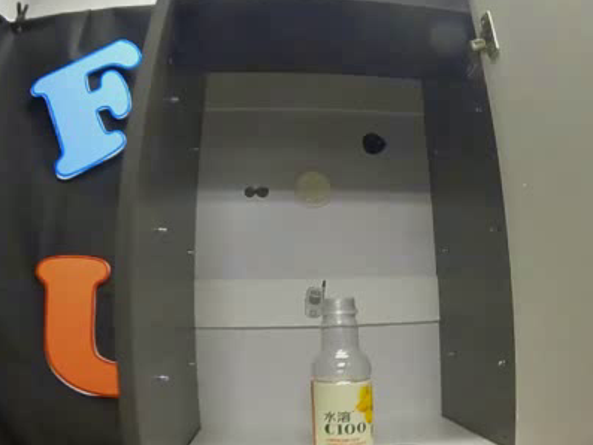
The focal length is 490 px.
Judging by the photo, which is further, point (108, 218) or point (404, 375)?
point (108, 218)

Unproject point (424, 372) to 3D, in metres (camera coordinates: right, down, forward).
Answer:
(0.178, 0.242, 0.628)

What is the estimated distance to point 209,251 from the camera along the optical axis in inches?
25.90

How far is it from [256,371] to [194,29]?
1.688 ft

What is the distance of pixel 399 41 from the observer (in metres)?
0.58

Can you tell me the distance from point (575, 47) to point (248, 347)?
1.826 feet

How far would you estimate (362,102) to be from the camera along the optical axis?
0.72 meters

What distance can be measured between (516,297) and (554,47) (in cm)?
26.3

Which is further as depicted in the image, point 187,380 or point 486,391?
point 187,380

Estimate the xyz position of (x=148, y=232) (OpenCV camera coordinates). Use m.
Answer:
(-0.137, 0.009, 0.425)

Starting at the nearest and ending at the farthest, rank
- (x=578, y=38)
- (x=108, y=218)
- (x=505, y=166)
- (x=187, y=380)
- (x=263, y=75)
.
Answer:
(x=578, y=38)
(x=505, y=166)
(x=187, y=380)
(x=263, y=75)
(x=108, y=218)

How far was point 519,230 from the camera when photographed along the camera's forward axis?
409 mm

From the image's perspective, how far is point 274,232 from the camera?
669 millimetres

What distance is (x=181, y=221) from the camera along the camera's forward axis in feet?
1.90

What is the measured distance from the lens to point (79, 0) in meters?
1.53

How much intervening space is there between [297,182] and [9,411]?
754 millimetres

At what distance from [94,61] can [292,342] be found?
2.751ft

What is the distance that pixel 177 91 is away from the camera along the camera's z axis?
1.727ft

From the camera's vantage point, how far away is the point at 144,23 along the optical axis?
102.9cm

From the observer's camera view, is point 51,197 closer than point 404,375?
No

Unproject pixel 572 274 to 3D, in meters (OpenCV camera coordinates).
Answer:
(0.209, 0.043, 0.318)

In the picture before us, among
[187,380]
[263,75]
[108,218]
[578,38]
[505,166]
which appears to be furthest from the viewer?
[108,218]

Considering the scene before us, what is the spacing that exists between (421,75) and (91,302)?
0.73 m
